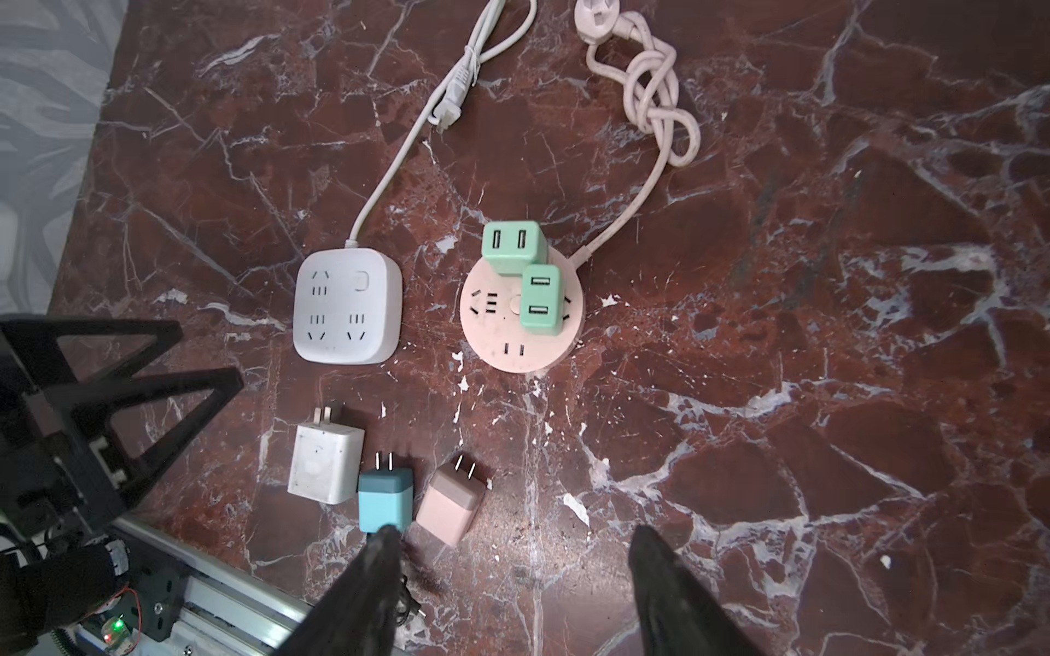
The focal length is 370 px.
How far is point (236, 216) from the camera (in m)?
0.419
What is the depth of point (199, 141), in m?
0.447
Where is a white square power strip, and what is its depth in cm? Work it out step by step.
Pixel: (348, 283)
Endpoints: (346, 364), (348, 248)
Span in pixels = sqrt((348 - 346)^2 + (364 - 248)^2) = 116 px
Real span: about 9.9 cm
Depth = focal length * real span / span in pixels = 370 * 9.9 / 116 = 31.6 cm
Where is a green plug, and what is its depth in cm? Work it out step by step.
Pixel: (541, 279)
Endpoints: (541, 264), (541, 334)
Span in pixels = 334 - 264 = 70 px
Real span: about 4.4 cm
Depth = focal length * real span / span in pixels = 370 * 4.4 / 70 = 23.3 cm
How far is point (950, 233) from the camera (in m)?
0.254
